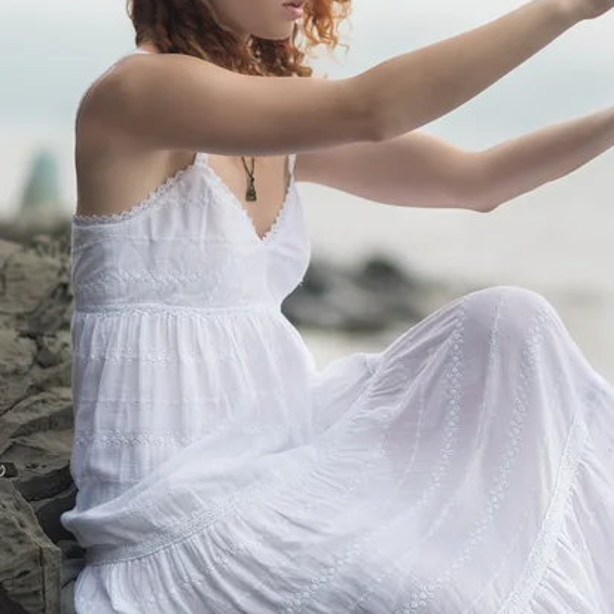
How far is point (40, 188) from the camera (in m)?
8.506
